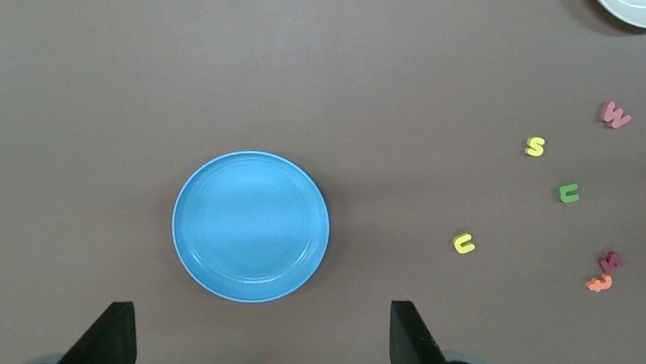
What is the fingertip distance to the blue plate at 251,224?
40 cm

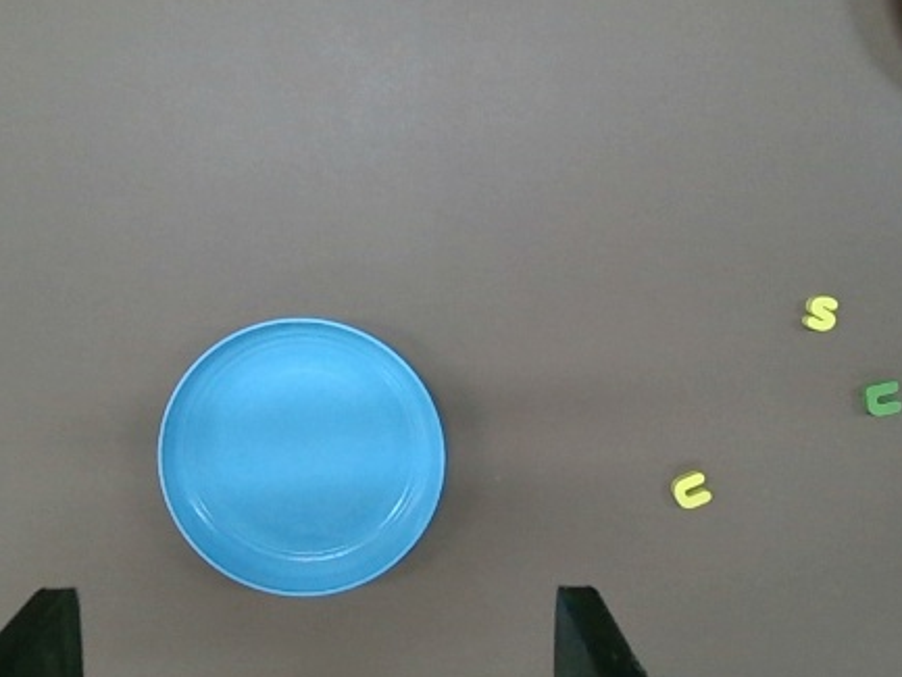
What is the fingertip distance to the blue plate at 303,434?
41 cm

